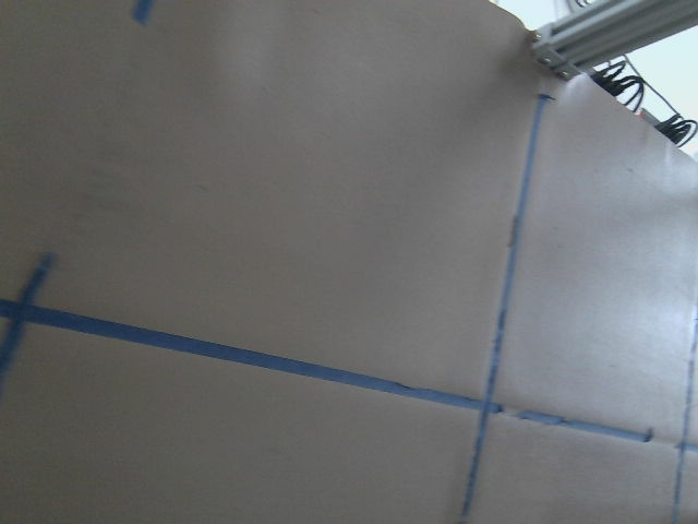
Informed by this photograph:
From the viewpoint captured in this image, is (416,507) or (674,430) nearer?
(416,507)

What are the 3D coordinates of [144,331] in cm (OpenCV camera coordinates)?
(-13.5, 4.4, 33.5)

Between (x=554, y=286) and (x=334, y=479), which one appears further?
(x=554, y=286)

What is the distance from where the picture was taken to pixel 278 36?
0.398 metres

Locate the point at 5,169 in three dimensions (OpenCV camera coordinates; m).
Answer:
(-0.204, -0.056, 0.299)

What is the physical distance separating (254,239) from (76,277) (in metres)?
0.120

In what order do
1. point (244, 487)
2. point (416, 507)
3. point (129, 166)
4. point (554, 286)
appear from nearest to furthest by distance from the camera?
1. point (129, 166)
2. point (244, 487)
3. point (416, 507)
4. point (554, 286)

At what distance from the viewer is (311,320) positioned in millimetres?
400

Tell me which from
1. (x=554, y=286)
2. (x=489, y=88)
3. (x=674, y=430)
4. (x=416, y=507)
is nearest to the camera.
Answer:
(x=416, y=507)

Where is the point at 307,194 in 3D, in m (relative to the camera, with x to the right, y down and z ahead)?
(-0.034, -0.056, 0.403)

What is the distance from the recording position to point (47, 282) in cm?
30.8

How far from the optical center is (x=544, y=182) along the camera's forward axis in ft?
1.828

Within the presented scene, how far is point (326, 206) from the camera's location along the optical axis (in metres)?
0.412

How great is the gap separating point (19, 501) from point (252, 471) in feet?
0.473

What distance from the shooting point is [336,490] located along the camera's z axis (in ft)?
1.327

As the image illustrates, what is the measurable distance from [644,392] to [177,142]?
2.045 ft

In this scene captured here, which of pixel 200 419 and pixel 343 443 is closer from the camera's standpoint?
pixel 200 419

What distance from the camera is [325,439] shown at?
0.401 m

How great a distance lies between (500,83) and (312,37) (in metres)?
0.219

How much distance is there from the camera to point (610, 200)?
622 mm

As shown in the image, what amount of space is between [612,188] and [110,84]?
0.564 m

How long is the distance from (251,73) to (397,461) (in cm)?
33.8

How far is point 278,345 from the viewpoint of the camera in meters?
0.385
